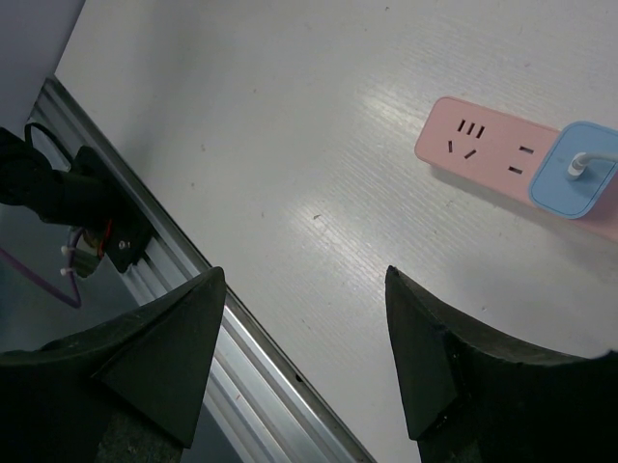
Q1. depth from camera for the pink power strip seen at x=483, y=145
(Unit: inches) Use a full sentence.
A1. The camera is separated from the pink power strip seen at x=483, y=145 by 9.1 in.

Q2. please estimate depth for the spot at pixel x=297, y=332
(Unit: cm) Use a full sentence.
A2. The depth of the spot at pixel x=297, y=332 is 32.2 cm.

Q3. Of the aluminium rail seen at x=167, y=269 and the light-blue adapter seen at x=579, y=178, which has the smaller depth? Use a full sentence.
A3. Between the light-blue adapter seen at x=579, y=178 and the aluminium rail seen at x=167, y=269, the nearer to the camera turns out to be the light-blue adapter.

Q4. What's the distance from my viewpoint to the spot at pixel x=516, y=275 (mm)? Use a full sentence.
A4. The distance from the camera to the spot at pixel x=516, y=275 is 241 mm.

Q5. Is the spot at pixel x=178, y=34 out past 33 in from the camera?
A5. no

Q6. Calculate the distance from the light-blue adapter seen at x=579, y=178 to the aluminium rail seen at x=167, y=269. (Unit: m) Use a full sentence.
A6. The actual distance between the light-blue adapter seen at x=579, y=178 and the aluminium rail seen at x=167, y=269 is close to 0.380 m.

